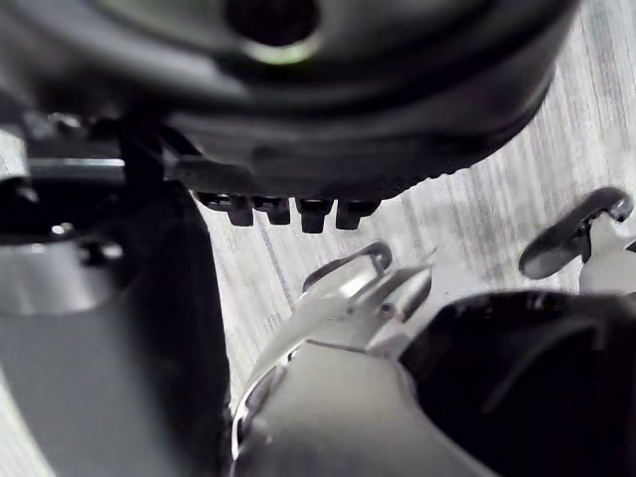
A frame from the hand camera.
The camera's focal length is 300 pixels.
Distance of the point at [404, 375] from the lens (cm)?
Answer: The photo places the point at [404, 375] at a depth of 9.3 cm.
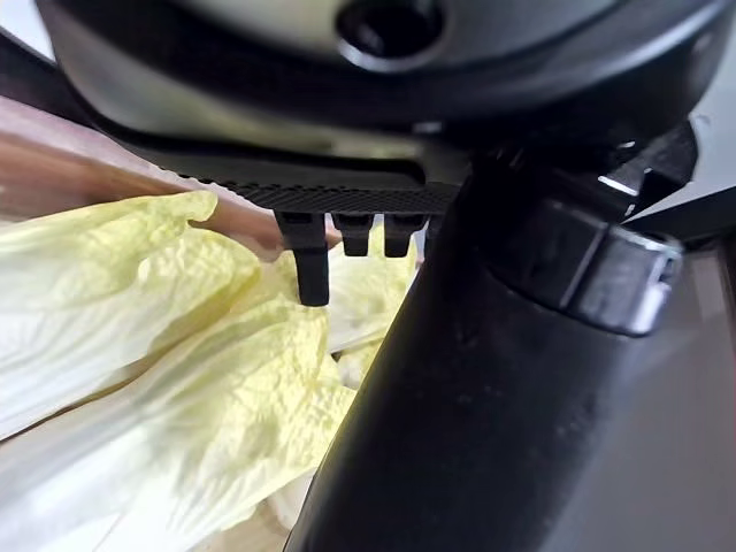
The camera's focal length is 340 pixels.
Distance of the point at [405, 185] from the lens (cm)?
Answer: The photo places the point at [405, 185] at a depth of 6.6 cm.
